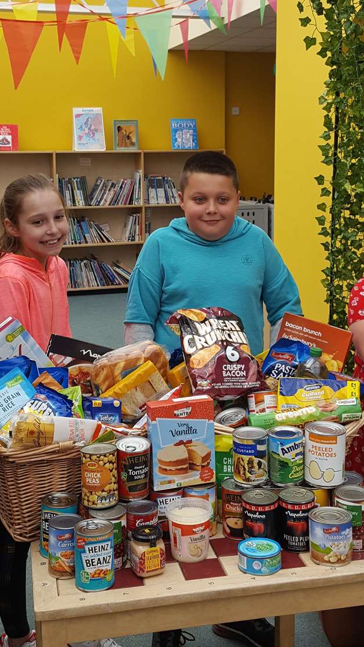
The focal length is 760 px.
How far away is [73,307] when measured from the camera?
24.6 ft

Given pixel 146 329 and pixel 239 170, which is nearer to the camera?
pixel 146 329

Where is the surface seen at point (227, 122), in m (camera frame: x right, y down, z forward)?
(0.54, -2.39, 8.95)

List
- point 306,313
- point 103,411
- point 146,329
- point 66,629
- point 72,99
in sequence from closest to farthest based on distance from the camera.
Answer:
point 66,629, point 103,411, point 146,329, point 306,313, point 72,99

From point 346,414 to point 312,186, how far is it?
67.7 inches

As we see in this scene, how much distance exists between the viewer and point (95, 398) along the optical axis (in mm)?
1521

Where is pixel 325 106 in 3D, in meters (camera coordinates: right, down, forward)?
(0.41, -0.62, 2.13)

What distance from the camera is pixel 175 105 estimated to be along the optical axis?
28.2 feet

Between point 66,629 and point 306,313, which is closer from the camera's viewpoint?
point 66,629

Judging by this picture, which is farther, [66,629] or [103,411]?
[103,411]

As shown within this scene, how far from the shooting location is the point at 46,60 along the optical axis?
797 cm

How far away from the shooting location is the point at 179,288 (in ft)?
6.58

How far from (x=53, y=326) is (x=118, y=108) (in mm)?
6622

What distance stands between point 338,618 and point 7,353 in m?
1.35

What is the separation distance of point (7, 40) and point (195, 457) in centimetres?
544

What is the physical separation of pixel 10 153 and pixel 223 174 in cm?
649

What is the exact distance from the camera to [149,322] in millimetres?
2067

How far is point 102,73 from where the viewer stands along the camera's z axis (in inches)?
324

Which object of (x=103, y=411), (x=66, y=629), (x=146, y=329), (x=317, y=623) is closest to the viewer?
(x=66, y=629)

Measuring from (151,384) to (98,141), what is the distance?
6977 mm

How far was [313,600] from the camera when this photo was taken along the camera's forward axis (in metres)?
1.34

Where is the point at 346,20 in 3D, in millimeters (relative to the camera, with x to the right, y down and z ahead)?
(438, -807, 1990)

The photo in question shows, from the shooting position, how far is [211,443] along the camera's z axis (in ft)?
4.62
